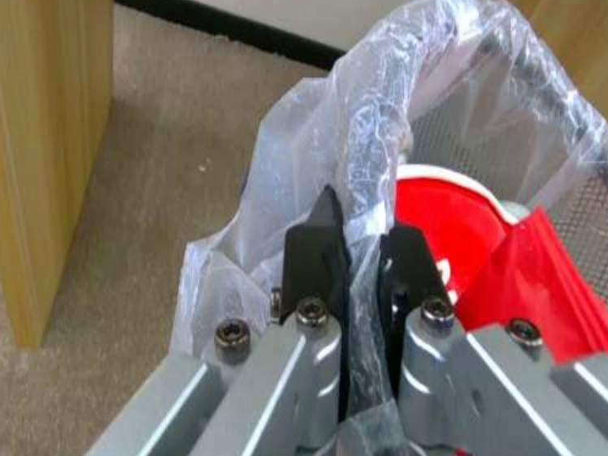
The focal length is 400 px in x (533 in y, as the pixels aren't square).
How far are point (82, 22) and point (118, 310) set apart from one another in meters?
0.26

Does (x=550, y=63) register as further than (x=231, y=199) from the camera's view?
No

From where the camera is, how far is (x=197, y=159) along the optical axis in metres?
0.70

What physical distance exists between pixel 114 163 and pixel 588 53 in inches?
27.23

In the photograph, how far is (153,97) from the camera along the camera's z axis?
745 millimetres

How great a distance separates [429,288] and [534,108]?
130 millimetres

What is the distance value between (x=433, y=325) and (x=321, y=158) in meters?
0.06

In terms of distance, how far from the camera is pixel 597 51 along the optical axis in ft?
1.65

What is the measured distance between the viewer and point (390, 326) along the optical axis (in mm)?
99

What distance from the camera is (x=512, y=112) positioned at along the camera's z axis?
191 mm

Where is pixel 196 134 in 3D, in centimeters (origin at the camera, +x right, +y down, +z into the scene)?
(-19.4, -12.8, 73.0)

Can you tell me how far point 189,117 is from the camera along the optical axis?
0.75 meters

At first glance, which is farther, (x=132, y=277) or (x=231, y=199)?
(x=231, y=199)

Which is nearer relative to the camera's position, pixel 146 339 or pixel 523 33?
pixel 523 33

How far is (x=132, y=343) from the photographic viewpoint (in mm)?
500

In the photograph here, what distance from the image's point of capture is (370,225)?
0.375 feet

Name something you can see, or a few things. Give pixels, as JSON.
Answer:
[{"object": "crinkled clear bag", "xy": [354, 122]}]

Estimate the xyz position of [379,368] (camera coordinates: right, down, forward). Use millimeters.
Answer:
(19, 27, 102)
